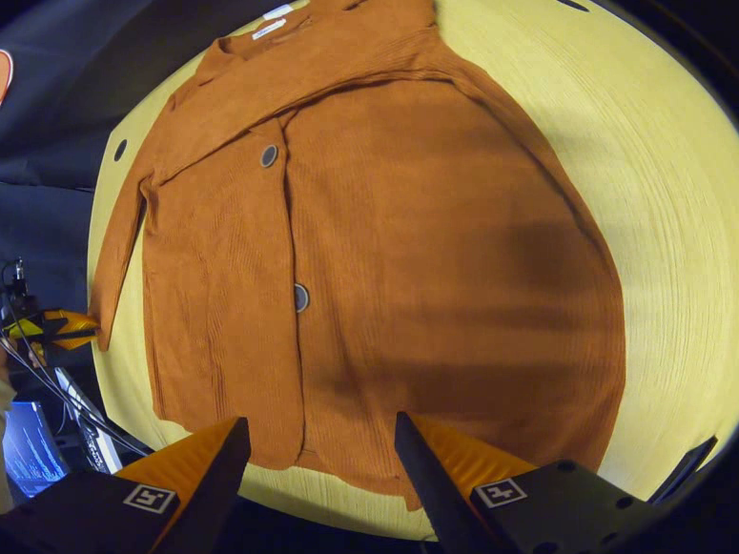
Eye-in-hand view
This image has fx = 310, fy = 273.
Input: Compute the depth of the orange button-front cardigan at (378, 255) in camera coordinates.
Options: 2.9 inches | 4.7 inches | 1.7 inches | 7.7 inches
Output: 7.7 inches
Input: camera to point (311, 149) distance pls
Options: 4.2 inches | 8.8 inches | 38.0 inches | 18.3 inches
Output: 8.8 inches
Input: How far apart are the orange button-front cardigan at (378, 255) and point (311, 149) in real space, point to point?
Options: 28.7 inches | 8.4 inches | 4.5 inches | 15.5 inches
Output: 4.5 inches
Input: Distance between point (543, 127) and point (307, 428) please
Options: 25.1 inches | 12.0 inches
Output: 12.0 inches
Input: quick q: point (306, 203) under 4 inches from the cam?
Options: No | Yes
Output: No
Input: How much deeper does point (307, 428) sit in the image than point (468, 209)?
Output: 1.2 inches
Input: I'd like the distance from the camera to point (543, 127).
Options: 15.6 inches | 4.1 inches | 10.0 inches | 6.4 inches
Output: 6.4 inches
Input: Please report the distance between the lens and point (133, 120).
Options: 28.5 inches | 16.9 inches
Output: 16.9 inches
